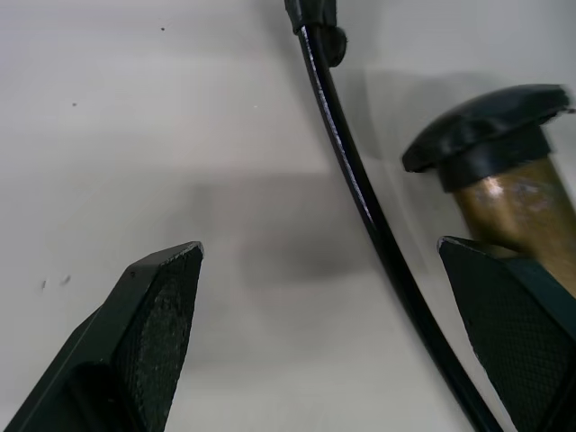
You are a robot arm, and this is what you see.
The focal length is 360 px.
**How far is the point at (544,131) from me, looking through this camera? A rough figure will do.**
roughly 4 inches

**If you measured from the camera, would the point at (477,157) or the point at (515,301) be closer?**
the point at (515,301)

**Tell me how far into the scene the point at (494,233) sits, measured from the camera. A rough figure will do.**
roughly 4 inches

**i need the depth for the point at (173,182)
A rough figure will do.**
roughly 5 inches

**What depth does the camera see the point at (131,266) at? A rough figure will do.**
roughly 3 inches

